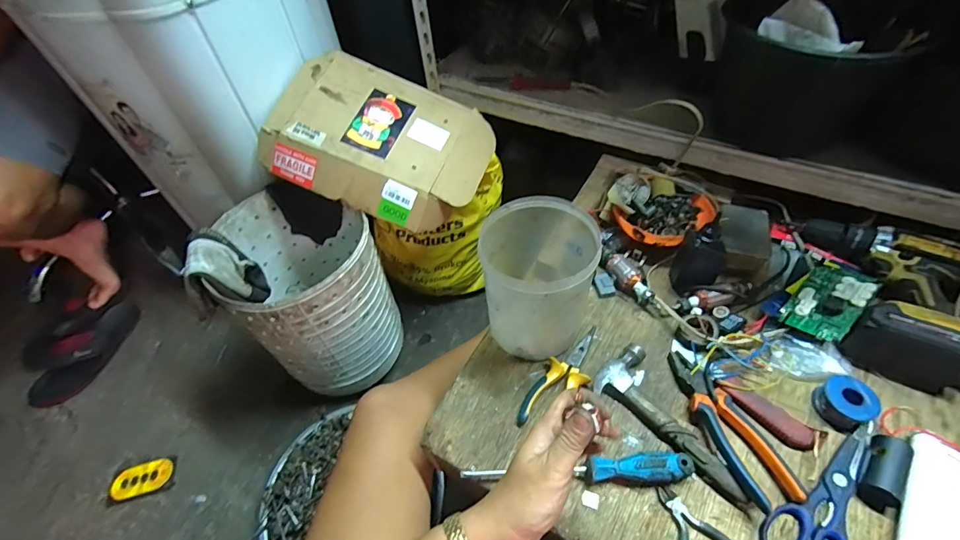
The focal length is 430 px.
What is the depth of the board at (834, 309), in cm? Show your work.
Opposite edges: (854, 270), (811, 337)
True size across the line of sight ≈ 10.1 cm
Apparent size = √((854 - 811)² + (337 - 270)²) = 80 px
Depth = focal length × true size / apparent size = 430 × 10.1 / 80 = 54.3 cm
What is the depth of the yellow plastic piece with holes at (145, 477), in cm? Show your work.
Opposite edges: (108, 490), (175, 469)
True size across the line of sight ≈ 13.4 cm
Apparent size = √((175 - 108)² + (490 - 469)²) = 70 px
Depth = focal length × true size / apparent size = 430 × 13.4 / 70 = 82.3 cm
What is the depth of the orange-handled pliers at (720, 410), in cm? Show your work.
Opposite edges: (672, 347), (792, 501)
True size across the line of sight ≈ 22.8 cm
Apparent size = √((792 - 672)² + (501 - 347)²) = 195 px
Depth = focal length × true size / apparent size = 430 × 22.8 / 195 = 50.3 cm
